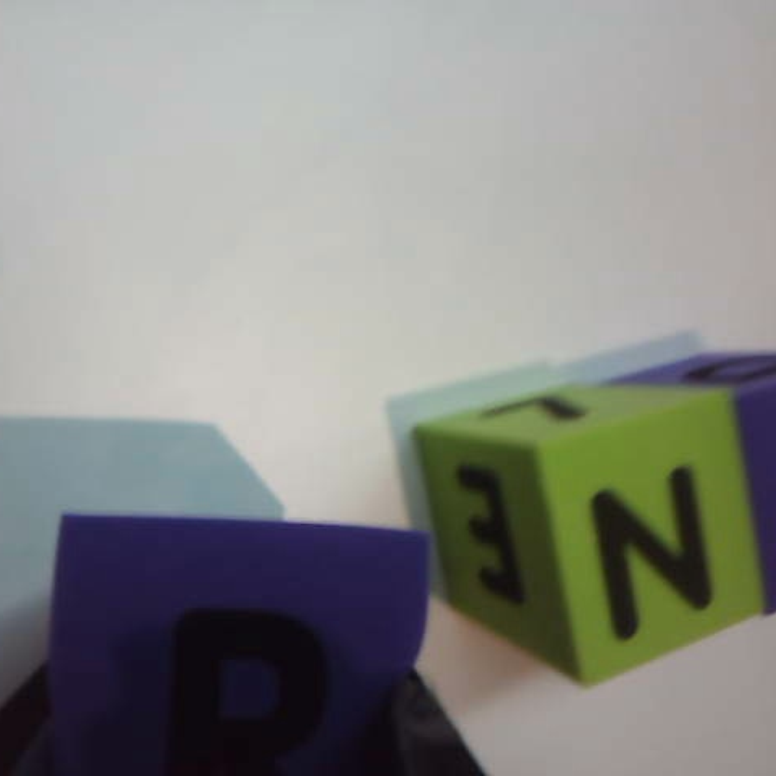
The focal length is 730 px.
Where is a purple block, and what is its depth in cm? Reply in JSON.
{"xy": [311, 613], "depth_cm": 9.4}
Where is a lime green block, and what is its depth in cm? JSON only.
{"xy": [590, 513], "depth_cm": 14.6}
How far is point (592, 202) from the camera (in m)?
0.21
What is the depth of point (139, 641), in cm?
9.2
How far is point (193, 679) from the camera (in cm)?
9.1
